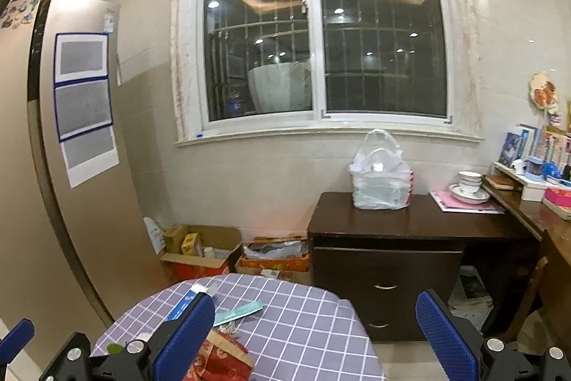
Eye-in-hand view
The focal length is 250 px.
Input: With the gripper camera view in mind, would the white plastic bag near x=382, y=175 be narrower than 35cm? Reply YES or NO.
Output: YES
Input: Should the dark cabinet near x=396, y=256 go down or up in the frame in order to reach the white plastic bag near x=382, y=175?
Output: up
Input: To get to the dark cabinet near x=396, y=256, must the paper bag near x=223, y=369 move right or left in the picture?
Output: right
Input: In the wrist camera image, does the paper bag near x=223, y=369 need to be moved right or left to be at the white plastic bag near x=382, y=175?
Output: right
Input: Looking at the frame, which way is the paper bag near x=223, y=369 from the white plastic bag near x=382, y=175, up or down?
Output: down
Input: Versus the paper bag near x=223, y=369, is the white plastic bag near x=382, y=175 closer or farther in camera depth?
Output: farther
